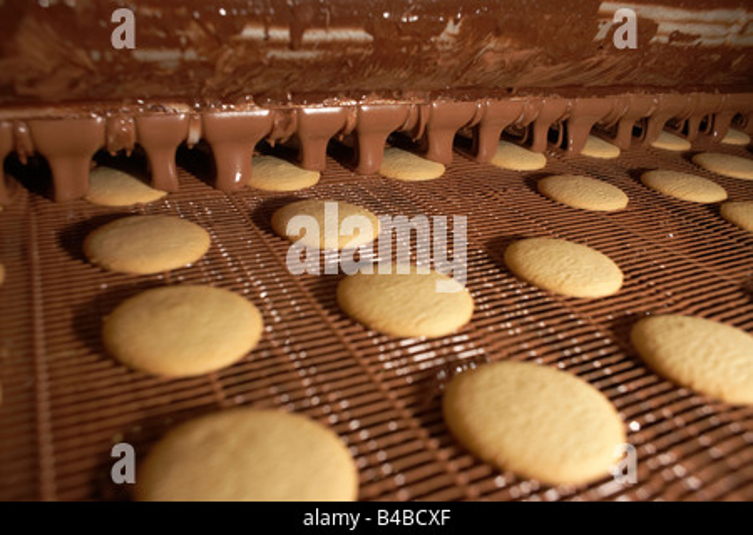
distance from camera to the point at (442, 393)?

228 millimeters

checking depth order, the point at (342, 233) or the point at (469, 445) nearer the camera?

the point at (469, 445)

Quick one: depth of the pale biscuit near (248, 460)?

201 millimeters

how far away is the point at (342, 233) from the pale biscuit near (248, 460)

110 millimeters

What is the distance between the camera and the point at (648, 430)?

222 millimeters

